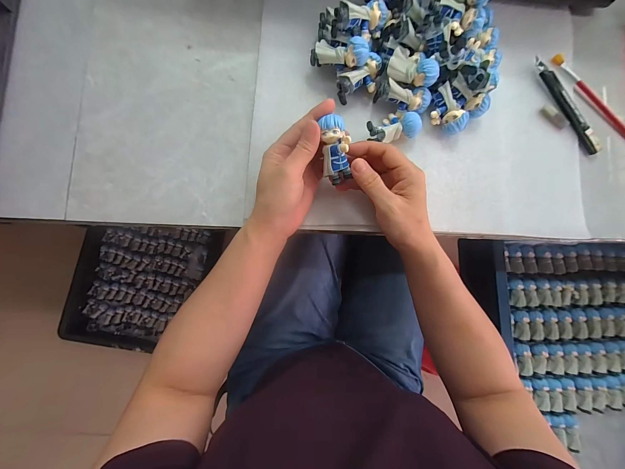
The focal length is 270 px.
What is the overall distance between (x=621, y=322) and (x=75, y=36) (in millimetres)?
1030

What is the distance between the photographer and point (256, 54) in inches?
12.71

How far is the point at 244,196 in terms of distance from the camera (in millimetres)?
303

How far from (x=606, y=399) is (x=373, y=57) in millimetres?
767

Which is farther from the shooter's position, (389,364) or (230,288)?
(389,364)

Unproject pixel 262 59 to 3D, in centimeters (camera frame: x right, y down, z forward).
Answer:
(-5.9, -20.5, 31.8)

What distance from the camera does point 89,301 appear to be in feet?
3.02

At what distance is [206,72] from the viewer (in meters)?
0.32

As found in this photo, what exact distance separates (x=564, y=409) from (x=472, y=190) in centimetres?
52.6

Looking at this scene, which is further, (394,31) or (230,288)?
(394,31)

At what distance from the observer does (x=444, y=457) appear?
0.21 m

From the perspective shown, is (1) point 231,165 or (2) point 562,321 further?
(2) point 562,321

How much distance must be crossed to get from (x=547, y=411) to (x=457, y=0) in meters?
0.69

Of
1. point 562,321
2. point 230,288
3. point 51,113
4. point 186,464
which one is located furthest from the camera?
point 562,321

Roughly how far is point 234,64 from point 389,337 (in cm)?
46.2

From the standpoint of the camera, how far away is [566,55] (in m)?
0.35

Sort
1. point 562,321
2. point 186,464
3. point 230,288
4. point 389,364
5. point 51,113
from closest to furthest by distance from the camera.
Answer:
1. point 186,464
2. point 230,288
3. point 51,113
4. point 389,364
5. point 562,321

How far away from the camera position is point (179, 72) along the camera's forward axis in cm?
31.4

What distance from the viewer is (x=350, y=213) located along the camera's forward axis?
307 mm

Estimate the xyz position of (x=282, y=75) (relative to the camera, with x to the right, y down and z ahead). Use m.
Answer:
(-0.036, -0.189, 0.321)

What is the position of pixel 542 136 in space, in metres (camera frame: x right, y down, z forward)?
(0.289, -0.123, 0.339)

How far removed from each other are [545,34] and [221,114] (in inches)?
16.81

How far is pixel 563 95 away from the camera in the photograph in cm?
34.7
